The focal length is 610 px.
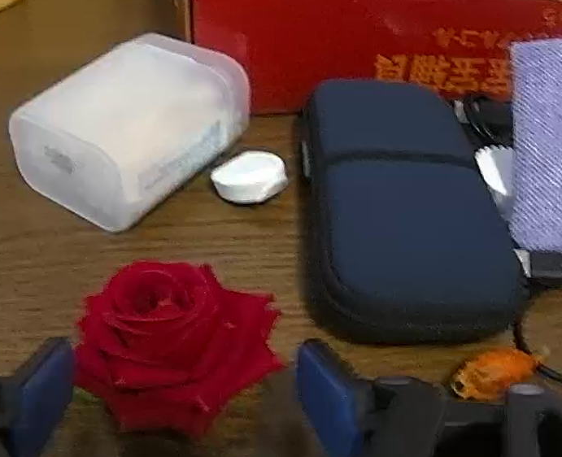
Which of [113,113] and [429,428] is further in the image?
[113,113]

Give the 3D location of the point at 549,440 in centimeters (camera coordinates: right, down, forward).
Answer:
(4.4, 3.4, 8.7)

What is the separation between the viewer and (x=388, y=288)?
7.28 inches

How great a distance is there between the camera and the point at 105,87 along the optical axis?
22.9 centimetres

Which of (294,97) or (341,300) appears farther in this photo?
(294,97)

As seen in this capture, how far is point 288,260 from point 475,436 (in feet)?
0.448

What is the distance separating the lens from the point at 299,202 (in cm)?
24.8

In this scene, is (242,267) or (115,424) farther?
(242,267)

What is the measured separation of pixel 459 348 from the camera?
7.70 inches

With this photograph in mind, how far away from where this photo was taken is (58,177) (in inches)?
8.78

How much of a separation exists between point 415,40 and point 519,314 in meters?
0.147

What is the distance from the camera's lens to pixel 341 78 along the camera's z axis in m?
0.285

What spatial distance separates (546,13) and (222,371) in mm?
250

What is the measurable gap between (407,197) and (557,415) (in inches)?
5.16

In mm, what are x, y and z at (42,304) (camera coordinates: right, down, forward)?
(-81, 27, 196)

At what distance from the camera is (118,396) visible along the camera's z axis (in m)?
0.134

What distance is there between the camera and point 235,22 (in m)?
0.254

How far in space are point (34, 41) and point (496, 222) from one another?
29.8 cm

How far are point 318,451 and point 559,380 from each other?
8.8cm

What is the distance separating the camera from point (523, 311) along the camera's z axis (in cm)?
20.7

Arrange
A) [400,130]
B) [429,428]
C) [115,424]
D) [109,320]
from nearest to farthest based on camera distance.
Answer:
[429,428]
[109,320]
[115,424]
[400,130]

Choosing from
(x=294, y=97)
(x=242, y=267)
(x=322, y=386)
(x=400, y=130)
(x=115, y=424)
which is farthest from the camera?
(x=294, y=97)

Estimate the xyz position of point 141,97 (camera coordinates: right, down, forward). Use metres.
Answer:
(-0.054, -0.051, 0.227)
